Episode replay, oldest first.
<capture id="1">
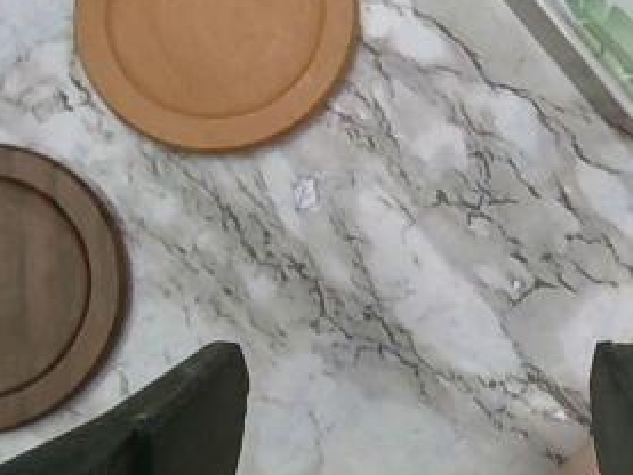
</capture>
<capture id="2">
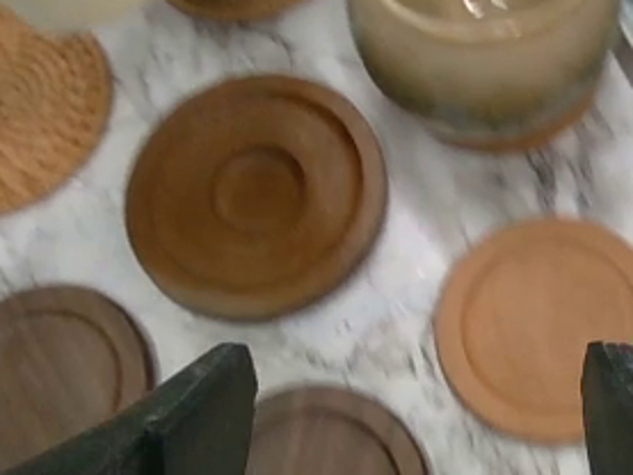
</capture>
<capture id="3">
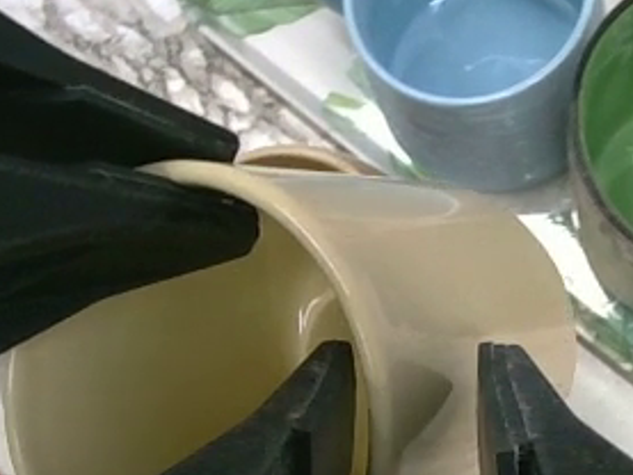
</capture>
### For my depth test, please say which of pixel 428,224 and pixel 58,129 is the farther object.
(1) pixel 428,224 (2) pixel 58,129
(1) pixel 428,224

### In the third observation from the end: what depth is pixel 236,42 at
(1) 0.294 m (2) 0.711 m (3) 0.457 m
(1) 0.294 m

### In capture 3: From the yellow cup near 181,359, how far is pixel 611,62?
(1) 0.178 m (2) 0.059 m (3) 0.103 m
(1) 0.178 m

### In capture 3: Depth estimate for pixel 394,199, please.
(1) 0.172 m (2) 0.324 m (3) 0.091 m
(1) 0.172 m

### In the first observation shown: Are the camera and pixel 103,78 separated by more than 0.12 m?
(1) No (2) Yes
(2) Yes

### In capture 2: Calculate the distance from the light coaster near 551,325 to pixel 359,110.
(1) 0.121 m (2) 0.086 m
(1) 0.121 m

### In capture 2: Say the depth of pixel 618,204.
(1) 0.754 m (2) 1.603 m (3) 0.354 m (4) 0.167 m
(3) 0.354 m

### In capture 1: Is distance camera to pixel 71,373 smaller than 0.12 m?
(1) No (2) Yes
(1) No

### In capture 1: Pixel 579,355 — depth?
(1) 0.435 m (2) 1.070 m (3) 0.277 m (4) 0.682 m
(3) 0.277 m

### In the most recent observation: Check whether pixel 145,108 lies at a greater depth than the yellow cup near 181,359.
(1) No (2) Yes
(1) No

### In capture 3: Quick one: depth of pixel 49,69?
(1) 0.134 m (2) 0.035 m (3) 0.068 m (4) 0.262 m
(1) 0.134 m

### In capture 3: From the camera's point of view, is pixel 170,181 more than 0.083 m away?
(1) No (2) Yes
(2) Yes

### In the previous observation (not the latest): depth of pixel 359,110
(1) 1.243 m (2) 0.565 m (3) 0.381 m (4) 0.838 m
(3) 0.381 m

